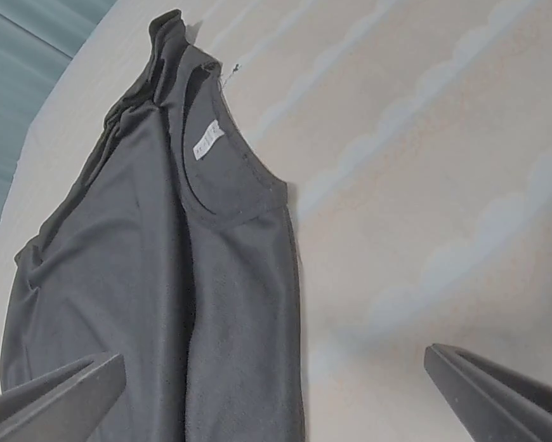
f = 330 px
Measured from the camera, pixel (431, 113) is 14.7 cm away.
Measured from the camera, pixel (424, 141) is 14.6 cm away.
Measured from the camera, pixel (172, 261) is 21.8 cm away.
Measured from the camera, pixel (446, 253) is 12.6 cm away.
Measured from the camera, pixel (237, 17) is 29.8 cm away.
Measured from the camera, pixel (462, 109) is 13.7 cm away.
